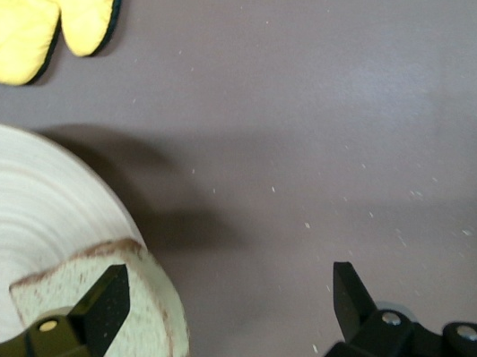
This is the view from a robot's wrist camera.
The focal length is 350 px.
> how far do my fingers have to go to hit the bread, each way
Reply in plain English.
Move 4.7 cm to the left, 5.3 cm down and 3.1 cm forward.
